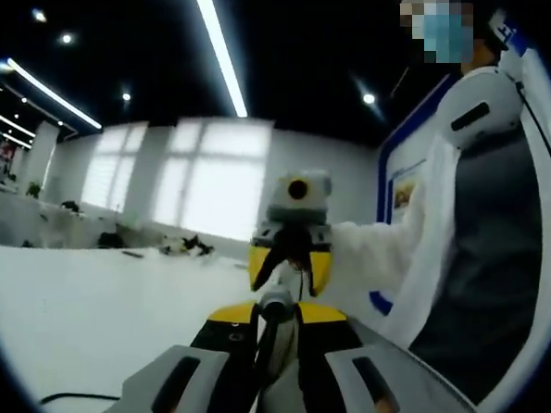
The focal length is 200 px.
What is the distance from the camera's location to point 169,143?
2771 millimetres

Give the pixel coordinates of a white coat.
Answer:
(428,254)

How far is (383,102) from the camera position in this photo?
6.849 ft

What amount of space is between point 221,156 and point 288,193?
8.910 ft

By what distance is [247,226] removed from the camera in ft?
8.532

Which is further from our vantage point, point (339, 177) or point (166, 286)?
point (339, 177)

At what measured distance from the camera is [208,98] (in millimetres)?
2657

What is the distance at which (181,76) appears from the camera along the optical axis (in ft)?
7.061

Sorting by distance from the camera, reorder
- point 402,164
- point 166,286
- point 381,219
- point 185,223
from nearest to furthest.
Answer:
point 166,286 → point 402,164 → point 381,219 → point 185,223

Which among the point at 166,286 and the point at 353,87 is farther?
the point at 353,87

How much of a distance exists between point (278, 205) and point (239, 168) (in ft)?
8.438

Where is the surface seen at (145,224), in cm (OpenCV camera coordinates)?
(-195.6, 25.2, 249.4)

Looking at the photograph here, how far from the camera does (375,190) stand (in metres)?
2.604

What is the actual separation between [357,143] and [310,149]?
0.769 m

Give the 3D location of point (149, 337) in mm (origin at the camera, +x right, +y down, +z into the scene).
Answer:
(-325, 332, 341)

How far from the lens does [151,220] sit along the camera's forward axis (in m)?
2.587

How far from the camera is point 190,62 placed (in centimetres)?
191.1

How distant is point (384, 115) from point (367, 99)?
29.66 inches

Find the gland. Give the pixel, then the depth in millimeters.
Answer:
[274,305], 102 millimeters
